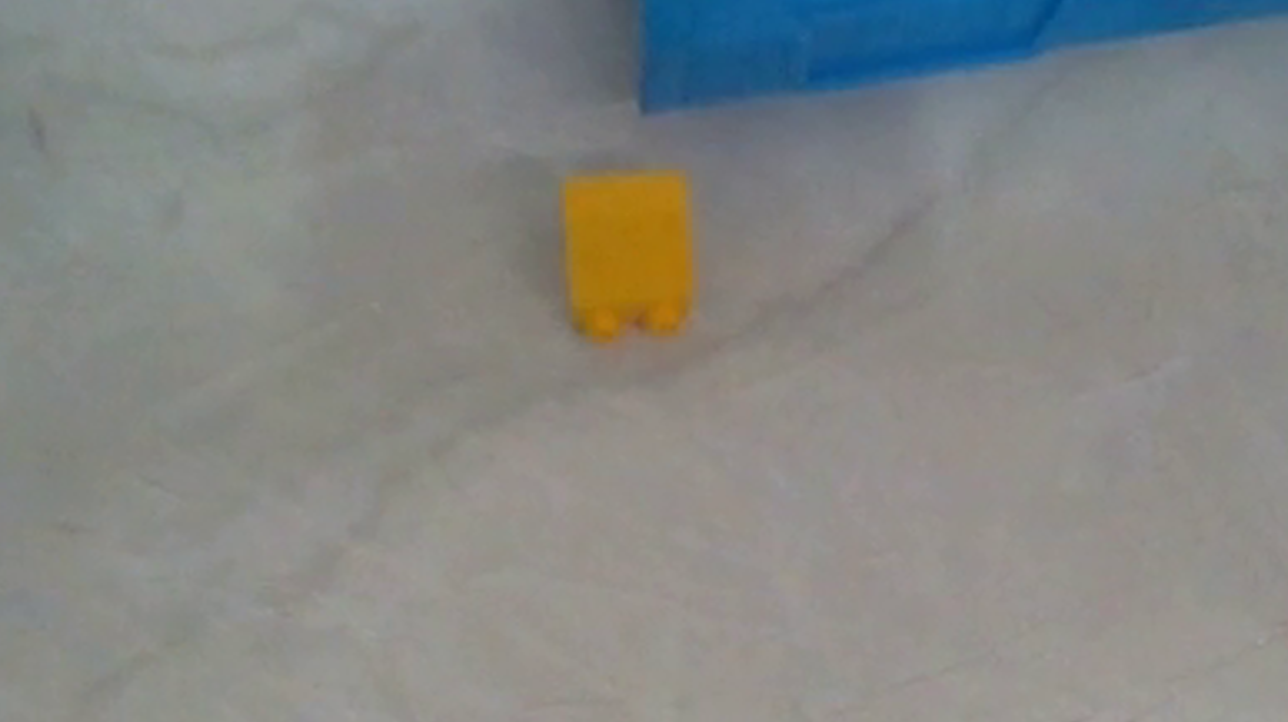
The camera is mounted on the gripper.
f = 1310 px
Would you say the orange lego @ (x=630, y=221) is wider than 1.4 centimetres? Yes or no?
Yes
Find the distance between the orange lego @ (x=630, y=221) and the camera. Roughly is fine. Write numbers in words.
Thirty-three centimetres
